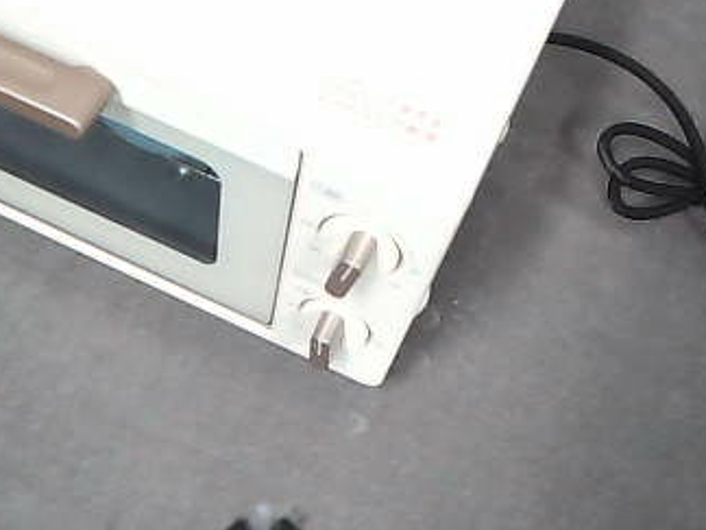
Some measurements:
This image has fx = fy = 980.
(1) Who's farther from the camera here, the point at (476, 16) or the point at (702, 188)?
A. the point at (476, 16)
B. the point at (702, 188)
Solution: B. the point at (702, 188)
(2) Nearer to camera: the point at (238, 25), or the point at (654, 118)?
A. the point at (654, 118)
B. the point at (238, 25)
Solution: B. the point at (238, 25)
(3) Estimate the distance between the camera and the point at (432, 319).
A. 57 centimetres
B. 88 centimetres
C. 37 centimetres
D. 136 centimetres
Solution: A. 57 centimetres
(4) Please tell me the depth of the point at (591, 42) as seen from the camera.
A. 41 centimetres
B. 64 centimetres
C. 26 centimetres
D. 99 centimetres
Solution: B. 64 centimetres
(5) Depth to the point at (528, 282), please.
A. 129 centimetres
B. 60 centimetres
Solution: B. 60 centimetres
